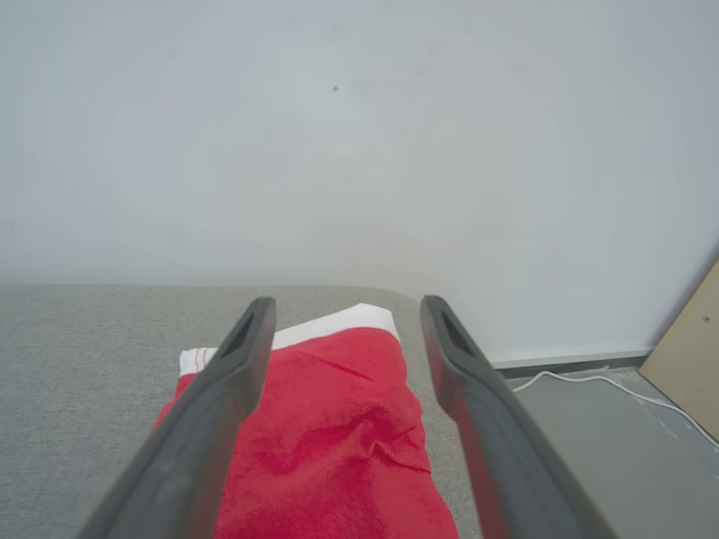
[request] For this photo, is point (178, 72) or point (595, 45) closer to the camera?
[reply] point (178, 72)
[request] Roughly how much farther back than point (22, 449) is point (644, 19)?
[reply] approx. 0.262 m
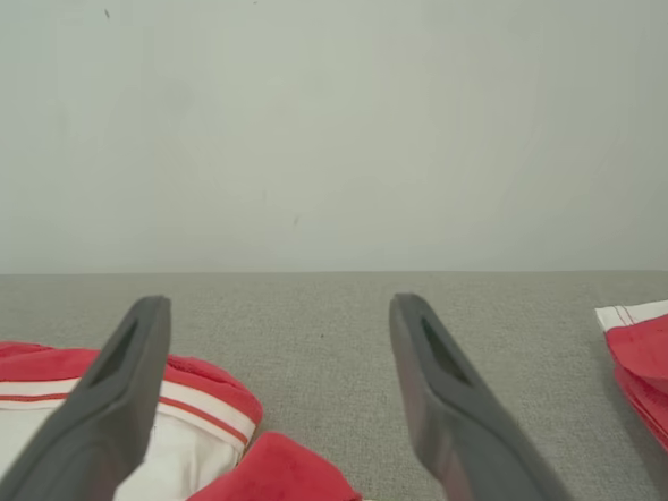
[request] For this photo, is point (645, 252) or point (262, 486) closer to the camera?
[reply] point (262, 486)
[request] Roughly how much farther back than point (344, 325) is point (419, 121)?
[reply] approx. 0.184 m
